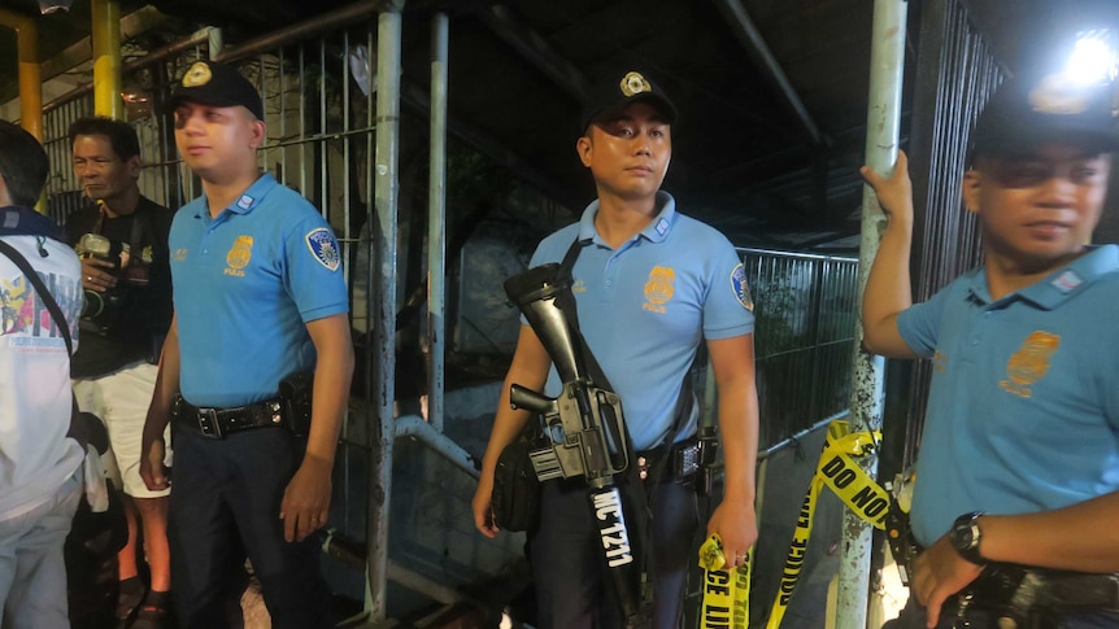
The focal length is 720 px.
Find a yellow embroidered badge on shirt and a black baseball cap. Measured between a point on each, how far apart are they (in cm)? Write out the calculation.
Yellow embroidered badge on shirt: pixel (1030, 362), depth ≈ 100.9 cm
Black baseball cap: pixel (217, 88), depth ≈ 147.9 cm
Gap in the image plane ≈ 146.6 cm
Depth gap = 147.9 - 100.9 = 47.0 cm
Straight-line distance = √(gap in the image plane² + depth gap²) = √(146.6² + 47.0²) = 153.9 cm
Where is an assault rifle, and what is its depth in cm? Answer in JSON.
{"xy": [580, 424], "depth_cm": 135.5}
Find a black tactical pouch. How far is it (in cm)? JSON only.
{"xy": [516, 489], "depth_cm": 142.8}
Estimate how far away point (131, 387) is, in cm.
204.0
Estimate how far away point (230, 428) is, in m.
1.515
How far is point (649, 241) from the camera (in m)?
1.407
